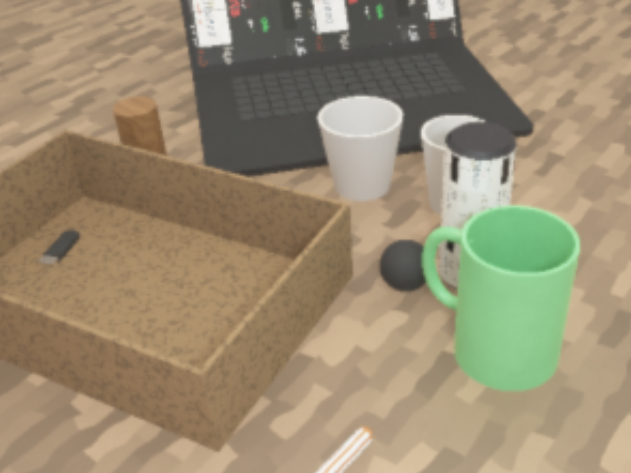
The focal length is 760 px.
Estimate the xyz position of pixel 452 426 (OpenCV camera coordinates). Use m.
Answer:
(0.093, 0.130, 0.517)

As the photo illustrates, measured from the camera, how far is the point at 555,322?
1.660 ft

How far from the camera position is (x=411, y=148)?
79.9 cm

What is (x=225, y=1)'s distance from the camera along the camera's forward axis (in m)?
0.96

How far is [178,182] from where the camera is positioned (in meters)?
0.69

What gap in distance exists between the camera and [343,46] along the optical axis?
38.51 inches

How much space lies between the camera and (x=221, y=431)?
509mm

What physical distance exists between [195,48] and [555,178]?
473mm

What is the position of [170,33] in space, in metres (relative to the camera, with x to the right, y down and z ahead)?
(-0.207, -0.291, 1.104)

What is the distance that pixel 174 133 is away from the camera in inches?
34.13

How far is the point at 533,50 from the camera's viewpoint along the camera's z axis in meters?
0.99
